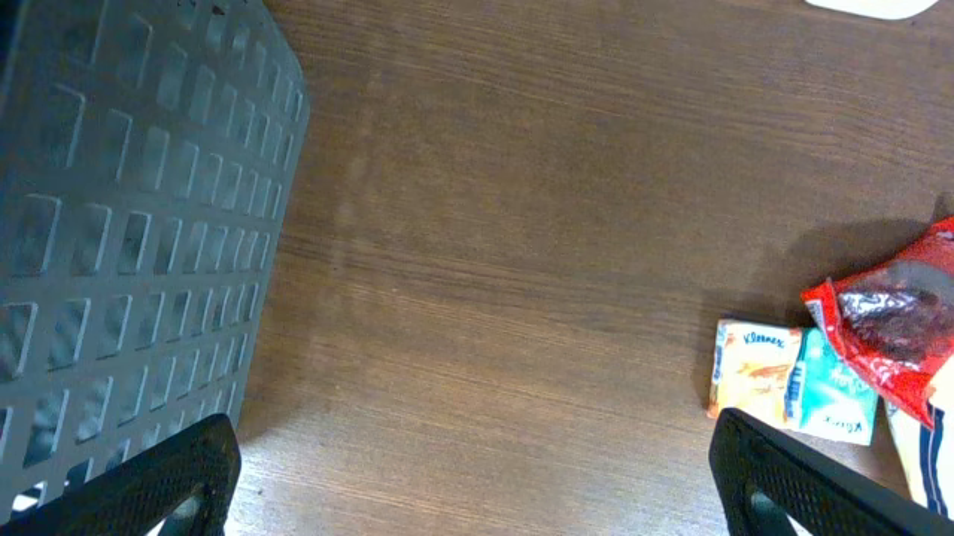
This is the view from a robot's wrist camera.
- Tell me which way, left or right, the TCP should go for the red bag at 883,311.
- right
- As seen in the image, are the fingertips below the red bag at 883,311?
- yes
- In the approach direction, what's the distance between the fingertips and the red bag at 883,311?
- about 21.1cm
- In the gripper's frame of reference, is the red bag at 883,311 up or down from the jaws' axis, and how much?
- 9.8cm down
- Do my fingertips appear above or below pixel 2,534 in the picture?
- above
